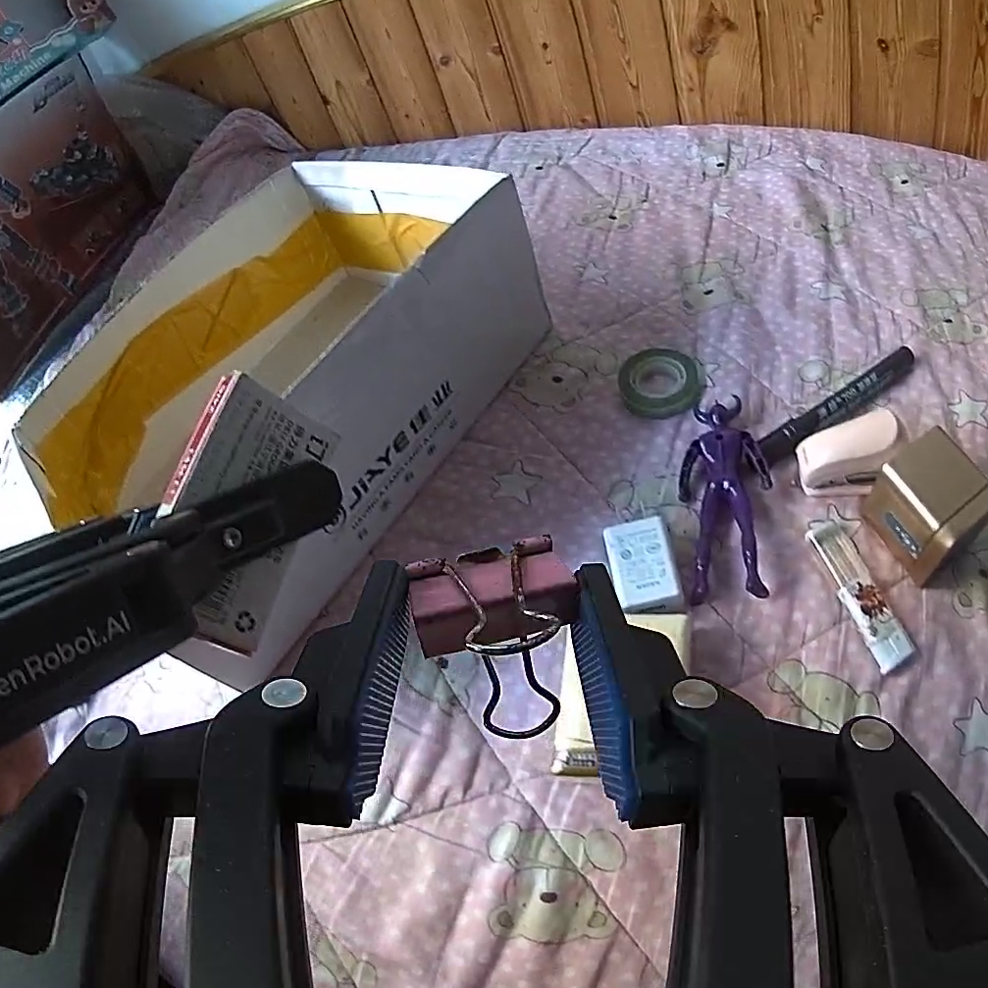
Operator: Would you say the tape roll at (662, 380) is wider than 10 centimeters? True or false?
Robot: False.
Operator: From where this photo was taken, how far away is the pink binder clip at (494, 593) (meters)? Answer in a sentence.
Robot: The depth of the pink binder clip at (494, 593) is 0.115 meters.
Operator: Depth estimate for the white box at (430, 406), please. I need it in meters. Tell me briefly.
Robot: The depth of the white box at (430, 406) is 0.325 meters.
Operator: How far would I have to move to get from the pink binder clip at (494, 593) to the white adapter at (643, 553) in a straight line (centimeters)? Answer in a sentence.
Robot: The distance of the pink binder clip at (494, 593) from the white adapter at (643, 553) is about 16.9 centimeters.
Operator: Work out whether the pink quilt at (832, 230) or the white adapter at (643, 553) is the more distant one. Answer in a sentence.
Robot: Of the pair the pink quilt at (832, 230) and the white adapter at (643, 553), the one farther out is the pink quilt.
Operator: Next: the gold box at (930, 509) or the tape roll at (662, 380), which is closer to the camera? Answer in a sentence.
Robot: Between the gold box at (930, 509) and the tape roll at (662, 380), the one more in the foreground is the gold box.
